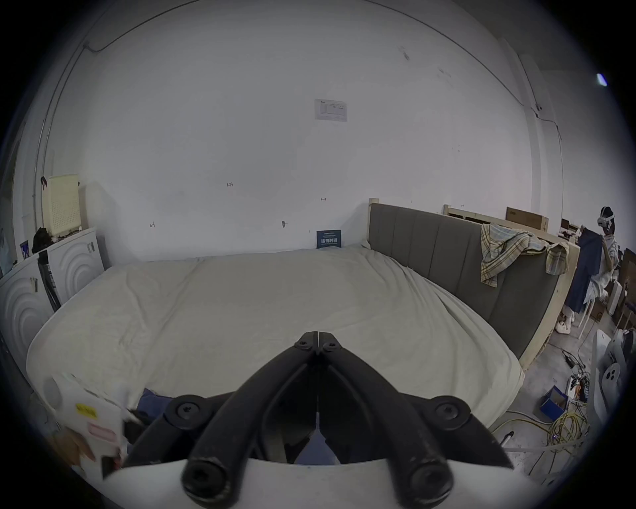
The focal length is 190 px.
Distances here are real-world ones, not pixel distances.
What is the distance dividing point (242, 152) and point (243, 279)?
80.0 centimetres

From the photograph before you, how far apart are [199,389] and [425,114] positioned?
6.867 feet

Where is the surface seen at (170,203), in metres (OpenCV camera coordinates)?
(-1.005, -0.351, 0.995)

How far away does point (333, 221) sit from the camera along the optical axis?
1.293 m

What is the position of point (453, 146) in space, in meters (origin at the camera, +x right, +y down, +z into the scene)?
(1.290, -1.023, 1.285)

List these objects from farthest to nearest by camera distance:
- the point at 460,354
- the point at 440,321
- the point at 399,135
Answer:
the point at 399,135 → the point at 440,321 → the point at 460,354

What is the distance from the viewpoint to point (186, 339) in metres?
0.429

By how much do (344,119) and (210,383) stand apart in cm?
149.9

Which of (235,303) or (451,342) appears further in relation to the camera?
(235,303)

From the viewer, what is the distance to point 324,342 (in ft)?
0.319

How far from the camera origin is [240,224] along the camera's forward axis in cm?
116.0

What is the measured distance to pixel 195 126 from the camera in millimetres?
871

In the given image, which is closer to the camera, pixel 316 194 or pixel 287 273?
pixel 287 273

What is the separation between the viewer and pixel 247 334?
484 mm

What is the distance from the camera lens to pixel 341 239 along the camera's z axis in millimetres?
1342

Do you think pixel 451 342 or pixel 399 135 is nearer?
pixel 451 342

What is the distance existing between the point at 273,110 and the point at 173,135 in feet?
2.324

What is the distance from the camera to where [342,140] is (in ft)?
3.681

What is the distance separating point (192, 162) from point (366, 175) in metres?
1.193

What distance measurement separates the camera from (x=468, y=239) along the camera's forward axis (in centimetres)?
48.8

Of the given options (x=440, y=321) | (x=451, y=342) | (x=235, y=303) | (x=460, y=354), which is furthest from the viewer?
(x=235, y=303)

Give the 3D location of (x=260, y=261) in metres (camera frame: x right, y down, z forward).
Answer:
(-0.326, 0.039, 1.043)

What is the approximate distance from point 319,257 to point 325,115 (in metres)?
0.954
